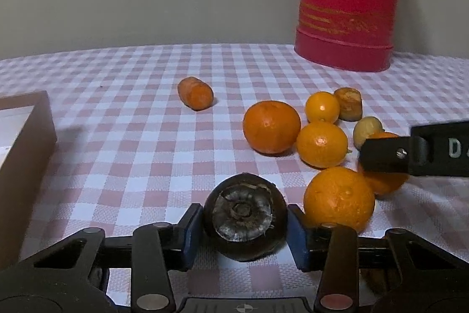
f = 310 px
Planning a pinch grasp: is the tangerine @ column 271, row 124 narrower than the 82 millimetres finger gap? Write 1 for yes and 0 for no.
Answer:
1
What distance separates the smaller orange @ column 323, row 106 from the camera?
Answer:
256 millimetres
